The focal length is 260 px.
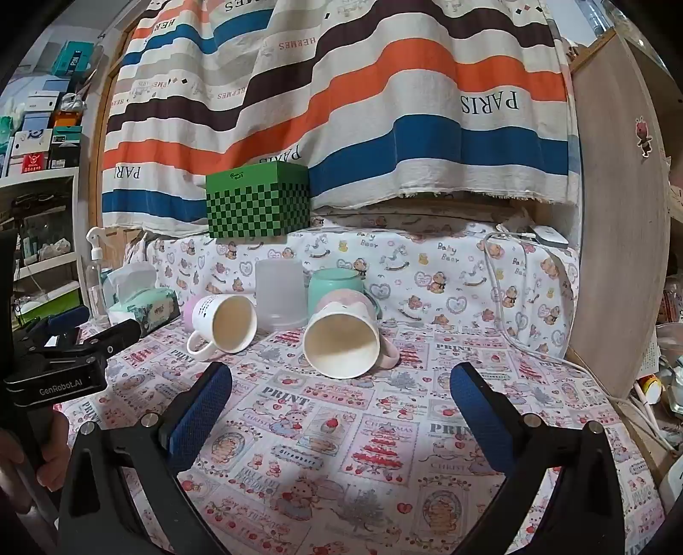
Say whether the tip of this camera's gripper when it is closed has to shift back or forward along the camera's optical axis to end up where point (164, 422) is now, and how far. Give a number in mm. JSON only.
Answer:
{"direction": "back", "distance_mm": 68}

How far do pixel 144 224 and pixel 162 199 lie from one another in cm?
10.9

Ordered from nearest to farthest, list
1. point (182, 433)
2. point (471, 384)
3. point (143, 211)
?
1. point (182, 433)
2. point (471, 384)
3. point (143, 211)

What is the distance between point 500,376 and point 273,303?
0.35 meters

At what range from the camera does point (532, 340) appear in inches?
14.89

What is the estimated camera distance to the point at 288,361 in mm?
324

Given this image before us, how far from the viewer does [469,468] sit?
15.3 centimetres

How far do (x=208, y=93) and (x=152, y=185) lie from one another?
0.29m

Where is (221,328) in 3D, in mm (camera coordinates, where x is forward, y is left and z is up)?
(330, 165, -55)

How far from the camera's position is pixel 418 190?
31.4 cm

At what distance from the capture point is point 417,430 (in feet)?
0.67

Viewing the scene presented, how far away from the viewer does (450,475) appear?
150mm

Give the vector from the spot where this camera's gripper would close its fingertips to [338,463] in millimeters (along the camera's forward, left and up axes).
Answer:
(43, 4, -101)

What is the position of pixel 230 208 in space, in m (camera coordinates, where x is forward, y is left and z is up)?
(0.450, 0.210, 0.150)

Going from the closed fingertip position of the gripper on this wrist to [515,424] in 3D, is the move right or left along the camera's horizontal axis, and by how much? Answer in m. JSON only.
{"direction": "right", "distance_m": 0.053}

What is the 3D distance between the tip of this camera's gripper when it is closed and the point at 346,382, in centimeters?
16.8

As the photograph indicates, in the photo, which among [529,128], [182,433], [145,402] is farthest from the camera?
[529,128]

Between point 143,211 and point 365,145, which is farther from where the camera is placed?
point 143,211

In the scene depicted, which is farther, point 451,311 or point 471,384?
point 451,311

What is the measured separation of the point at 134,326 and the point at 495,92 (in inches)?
22.16

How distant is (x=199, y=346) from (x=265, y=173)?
0.30 meters

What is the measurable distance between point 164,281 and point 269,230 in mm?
391

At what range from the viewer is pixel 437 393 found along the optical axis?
0.25m

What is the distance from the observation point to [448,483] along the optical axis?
14.3 centimetres

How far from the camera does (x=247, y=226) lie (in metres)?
0.45

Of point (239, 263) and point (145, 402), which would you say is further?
point (239, 263)

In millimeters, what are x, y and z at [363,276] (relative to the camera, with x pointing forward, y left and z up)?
(437, -35, 19)
